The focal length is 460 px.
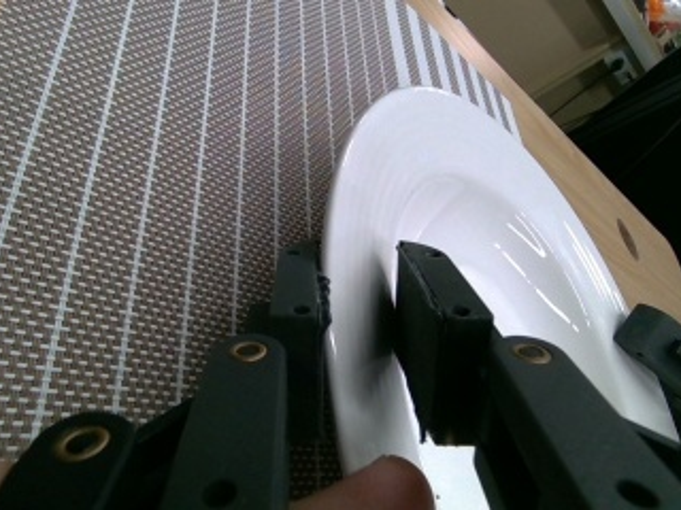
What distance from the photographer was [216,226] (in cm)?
11.9

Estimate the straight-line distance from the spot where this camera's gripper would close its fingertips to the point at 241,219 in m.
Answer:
0.038

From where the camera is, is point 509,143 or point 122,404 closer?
point 122,404

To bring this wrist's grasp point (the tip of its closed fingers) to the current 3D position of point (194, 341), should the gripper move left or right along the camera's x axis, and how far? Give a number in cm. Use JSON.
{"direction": "left", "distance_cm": 3.8}

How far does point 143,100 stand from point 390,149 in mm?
70

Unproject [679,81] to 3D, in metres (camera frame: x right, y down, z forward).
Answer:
(0.923, -0.473, 1.294)

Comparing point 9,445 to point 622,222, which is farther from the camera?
point 622,222

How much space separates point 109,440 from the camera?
0.055m

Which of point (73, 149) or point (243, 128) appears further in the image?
point (243, 128)

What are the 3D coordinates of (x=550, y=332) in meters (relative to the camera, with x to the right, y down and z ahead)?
(0.092, 0.034, 0.208)

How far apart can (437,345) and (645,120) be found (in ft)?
5.121

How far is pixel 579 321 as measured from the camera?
21.1 centimetres

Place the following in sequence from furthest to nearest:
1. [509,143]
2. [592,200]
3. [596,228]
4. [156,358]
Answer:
[592,200] > [596,228] > [509,143] > [156,358]

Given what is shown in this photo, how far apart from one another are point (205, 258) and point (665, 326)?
0.204 meters

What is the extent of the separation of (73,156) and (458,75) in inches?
10.14

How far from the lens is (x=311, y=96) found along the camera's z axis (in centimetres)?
17.1

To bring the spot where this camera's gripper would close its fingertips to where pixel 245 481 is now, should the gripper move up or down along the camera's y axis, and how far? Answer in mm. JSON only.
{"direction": "down", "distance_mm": 18}

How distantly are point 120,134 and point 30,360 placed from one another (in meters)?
0.056

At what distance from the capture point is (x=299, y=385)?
77mm

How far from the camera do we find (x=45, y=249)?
88mm

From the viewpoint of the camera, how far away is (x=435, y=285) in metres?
0.086

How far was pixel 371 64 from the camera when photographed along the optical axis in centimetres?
21.3

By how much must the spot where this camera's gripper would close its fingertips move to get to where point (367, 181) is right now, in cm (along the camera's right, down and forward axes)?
(0.2, -2.5, 0.1)

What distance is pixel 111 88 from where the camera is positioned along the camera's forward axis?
112 millimetres

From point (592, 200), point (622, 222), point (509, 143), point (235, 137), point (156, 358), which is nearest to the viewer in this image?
point (156, 358)

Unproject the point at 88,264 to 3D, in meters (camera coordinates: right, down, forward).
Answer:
(-0.053, 0.002, 0.093)
